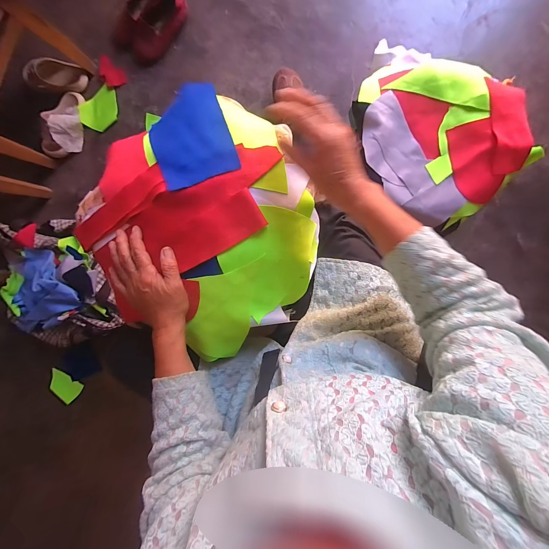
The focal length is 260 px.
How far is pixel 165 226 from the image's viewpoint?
36.4 centimetres

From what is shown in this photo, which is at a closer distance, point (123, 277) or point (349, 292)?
point (123, 277)

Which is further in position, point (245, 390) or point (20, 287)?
point (20, 287)

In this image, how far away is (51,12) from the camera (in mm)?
757

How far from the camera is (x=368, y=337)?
1.305 ft

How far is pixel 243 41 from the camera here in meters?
0.797

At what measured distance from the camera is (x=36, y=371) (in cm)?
115.1

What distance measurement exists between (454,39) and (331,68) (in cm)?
34.8

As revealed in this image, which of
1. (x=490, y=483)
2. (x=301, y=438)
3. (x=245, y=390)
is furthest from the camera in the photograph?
(x=245, y=390)

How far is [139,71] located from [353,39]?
670mm

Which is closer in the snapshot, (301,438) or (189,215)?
(301,438)

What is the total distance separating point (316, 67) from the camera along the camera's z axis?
0.778m

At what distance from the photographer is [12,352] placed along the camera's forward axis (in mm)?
1101

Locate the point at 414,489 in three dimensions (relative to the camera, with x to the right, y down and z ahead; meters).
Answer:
(0.101, 0.154, 0.185)

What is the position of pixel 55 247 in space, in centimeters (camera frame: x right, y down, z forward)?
(-71.2, -8.9, 83.8)

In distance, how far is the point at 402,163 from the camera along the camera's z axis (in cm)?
50.8

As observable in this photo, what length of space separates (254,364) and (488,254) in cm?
80.8

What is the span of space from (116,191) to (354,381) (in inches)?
16.64

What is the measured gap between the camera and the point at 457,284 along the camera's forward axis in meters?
0.294

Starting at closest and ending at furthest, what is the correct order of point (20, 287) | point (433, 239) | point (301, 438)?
point (301, 438) < point (433, 239) < point (20, 287)

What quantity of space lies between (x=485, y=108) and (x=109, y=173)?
65.9cm

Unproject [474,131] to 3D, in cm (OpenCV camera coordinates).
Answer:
(37.3, -26.7, 48.1)

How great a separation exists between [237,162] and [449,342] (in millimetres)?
339
